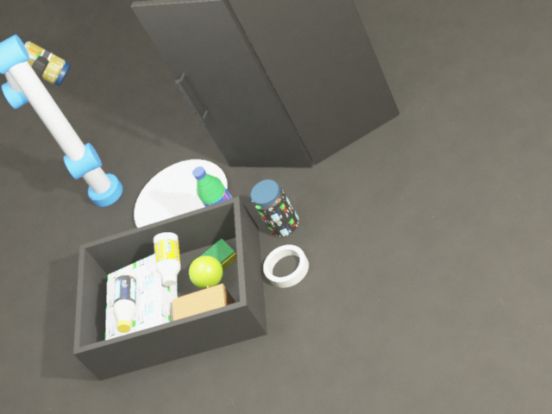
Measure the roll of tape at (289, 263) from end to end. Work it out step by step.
Physical span ≈ 9.3 cm
Endpoints: (268, 278), (303, 254)
Apparent span = √((303 - 268)² + (278 - 254)²) = 42 px
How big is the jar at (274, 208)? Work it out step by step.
Physical span ≈ 14.0 cm
Endpoints: (259, 182), (289, 233)
Apparent span = √((289 - 259)² + (233 - 182)²) = 59 px
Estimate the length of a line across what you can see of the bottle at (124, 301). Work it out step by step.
Physical span ≈ 4.7 cm
Endpoints: (114, 301), (135, 301)
Apparent span = 135 - 114 = 21 px
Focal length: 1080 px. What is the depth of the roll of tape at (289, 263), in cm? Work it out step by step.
Depth = focal length · physical span / apparent span = 1080 · 9.3 / 42 = 239.1 cm
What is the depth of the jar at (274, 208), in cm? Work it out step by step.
Depth = focal length · physical span / apparent span = 1080 · 14.0 / 59 = 256.3 cm
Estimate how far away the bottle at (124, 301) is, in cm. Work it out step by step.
Depth = focal length · physical span / apparent span = 1080 · 4.7 / 21 = 241.7 cm
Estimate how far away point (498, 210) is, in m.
2.28
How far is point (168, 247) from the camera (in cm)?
238.3
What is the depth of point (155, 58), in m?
3.03
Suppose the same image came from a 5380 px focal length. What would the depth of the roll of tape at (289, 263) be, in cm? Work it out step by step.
Depth = focal length · physical span / apparent span = 5380 · 9.3 / 42 = 1191.3 cm
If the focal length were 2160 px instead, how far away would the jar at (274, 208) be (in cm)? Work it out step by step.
Depth = focal length · physical span / apparent span = 2160 · 14.0 / 59 = 512.5 cm
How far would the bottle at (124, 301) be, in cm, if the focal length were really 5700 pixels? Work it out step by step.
Depth = focal length · physical span / apparent span = 5700 · 4.7 / 21 = 1275.7 cm
